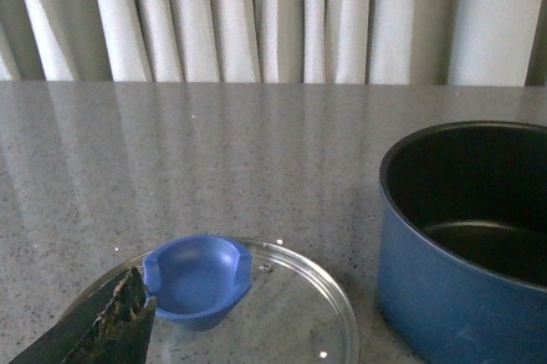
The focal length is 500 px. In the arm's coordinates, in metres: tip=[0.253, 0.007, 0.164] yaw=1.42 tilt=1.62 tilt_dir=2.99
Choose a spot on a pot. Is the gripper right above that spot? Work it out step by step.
Pot: at (486, 337)
Where the gripper would land: below the picture
Offset right in the picture ≈ 0.079 m
Offset up in the picture ≈ 0.083 m
Picture right, in the arm's axes = (cos(yaw), sin(yaw)) = (cos(1.42), sin(1.42)) = (0.150, 0.989)
Picture up, in the arm's axes = (-sin(yaw), cos(yaw)) = (-0.989, 0.150)
Move = offset right · picture right + offset up · picture up = 0.079 · (0.150, 0.989) + 0.083 · (-0.989, 0.150) = (-0.070, 0.091) m
Target = tip + move = (0.253, 0.007) + (-0.070, 0.091) = (0.183, 0.098) m
Length of the move = √((-0.070)² + 0.091²) = 0.115 m
Lined up (within 0.02 m)? 0.115 ≥ 0.02, so no
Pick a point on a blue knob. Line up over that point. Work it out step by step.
Blue knob: at (198, 278)
Where the gripper would land: below the picture
Offset right in the picture ≈ -0.059 m
Offset up in the picture ≈ 0.128 m
Picture right, in the arm's axes = (cos(yaw), sin(yaw)) = (cos(1.42), sin(1.42)) = (0.150, 0.989)
Picture up, in the arm's axes = (-sin(yaw), cos(yaw)) = (-0.989, 0.150)
Move = offset right · picture right + offset up · picture up = -0.059 · (0.150, 0.989) + 0.128 · (-0.989, 0.150) = (-0.135, -0.039) m
Target = tip + move = (0.253, 0.007) + (-0.135, -0.039) = (0.118, -0.032) m
Length of the move = √((-0.135)² + (-0.039)²) = 0.141 m
Lined up before moving (within 0.02 m)? 0.141 ≥ 0.02, so no
